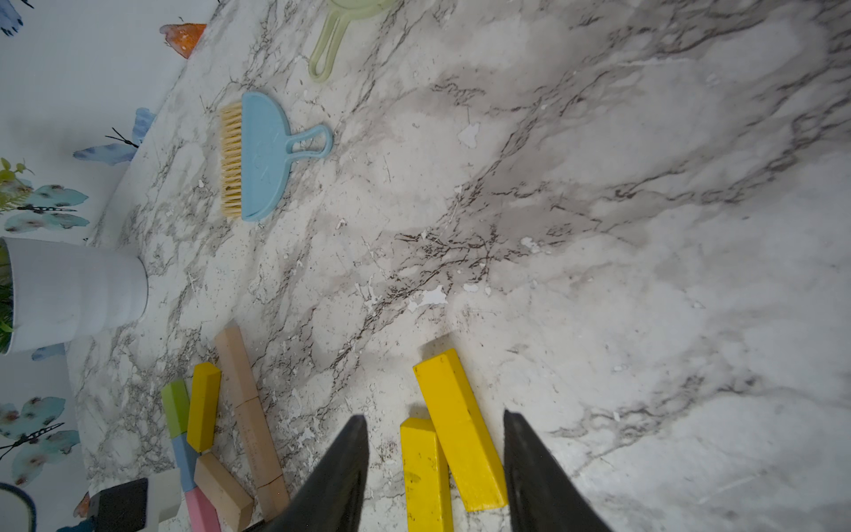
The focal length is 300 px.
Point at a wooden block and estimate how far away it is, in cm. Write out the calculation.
Position in the image: (240, 385)
Edge pixels: (225, 329), (245, 401)
Apparent span = sqrt((245 - 225)^2 + (401 - 329)^2) = 75 px
Actual span ≈ 7.3 cm
Depth = focal length * actual span / apparent span = 300 * 7.3 / 75 = 29.2 cm
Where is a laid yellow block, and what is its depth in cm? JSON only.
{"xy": [208, 375], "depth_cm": 33.3}
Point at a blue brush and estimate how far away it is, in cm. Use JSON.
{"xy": [258, 142], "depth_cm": 29.8}
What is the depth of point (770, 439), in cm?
13.8
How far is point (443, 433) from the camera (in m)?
0.199
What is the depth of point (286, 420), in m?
0.294
